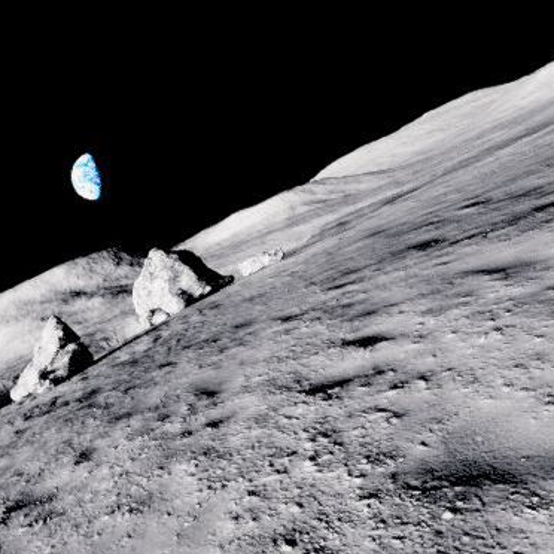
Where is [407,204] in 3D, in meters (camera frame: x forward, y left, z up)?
(20.25, -5.07, 2.67)

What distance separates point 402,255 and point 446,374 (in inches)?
244

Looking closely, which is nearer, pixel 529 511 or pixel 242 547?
pixel 529 511

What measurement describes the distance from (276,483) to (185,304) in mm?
33851

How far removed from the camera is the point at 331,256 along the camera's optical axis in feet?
50.9

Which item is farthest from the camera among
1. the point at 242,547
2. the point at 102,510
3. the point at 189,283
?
the point at 189,283

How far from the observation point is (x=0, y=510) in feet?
17.8

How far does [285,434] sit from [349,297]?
4494 mm

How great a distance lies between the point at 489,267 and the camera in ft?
21.3

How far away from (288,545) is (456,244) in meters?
7.04

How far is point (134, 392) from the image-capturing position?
28.7 feet

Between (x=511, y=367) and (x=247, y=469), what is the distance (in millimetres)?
2235

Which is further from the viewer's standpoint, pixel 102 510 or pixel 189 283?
pixel 189 283

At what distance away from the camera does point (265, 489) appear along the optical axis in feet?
11.4

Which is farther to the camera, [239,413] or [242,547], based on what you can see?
[239,413]

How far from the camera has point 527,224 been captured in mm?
7938

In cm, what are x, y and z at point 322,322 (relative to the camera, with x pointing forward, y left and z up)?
(750, -68, -76)

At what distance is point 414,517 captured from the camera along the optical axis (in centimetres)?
258

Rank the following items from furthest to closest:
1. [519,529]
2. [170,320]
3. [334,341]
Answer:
[170,320] > [334,341] > [519,529]

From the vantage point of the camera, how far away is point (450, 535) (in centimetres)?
237

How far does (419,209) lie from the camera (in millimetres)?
16815

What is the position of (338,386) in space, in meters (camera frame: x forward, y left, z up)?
(4.78, -0.61, -1.13)

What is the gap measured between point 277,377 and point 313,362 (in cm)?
48
